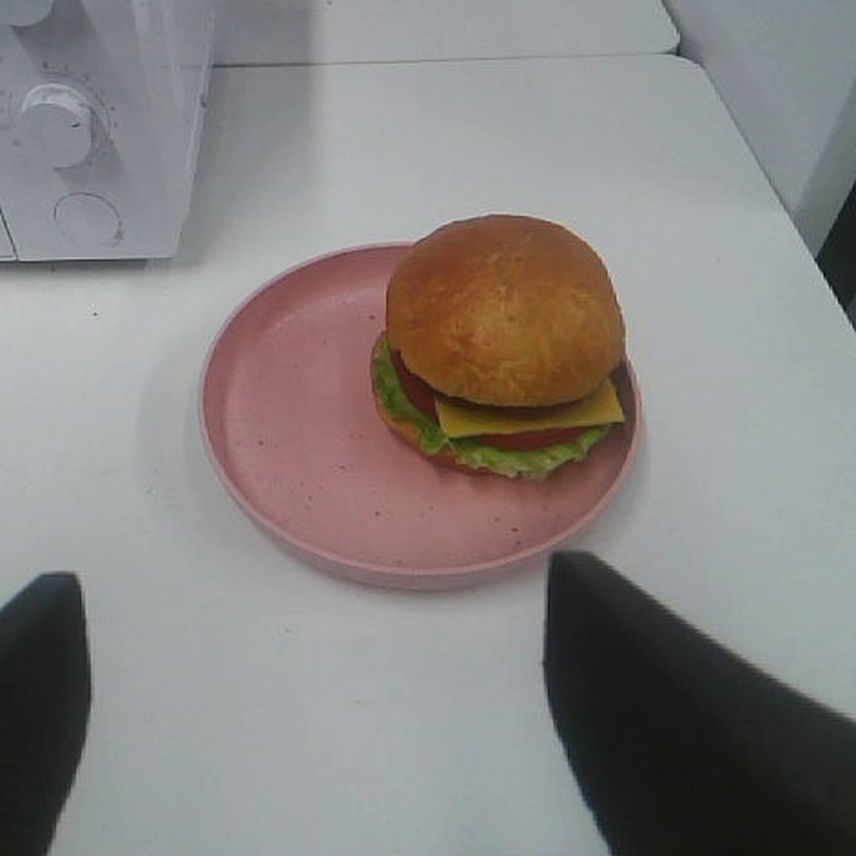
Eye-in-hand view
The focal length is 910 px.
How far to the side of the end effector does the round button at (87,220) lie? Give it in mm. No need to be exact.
110 mm to the left
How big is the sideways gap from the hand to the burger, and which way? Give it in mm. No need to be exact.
86 mm to the right
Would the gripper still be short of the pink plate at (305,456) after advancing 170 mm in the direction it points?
yes
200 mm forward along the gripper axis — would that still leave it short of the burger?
yes
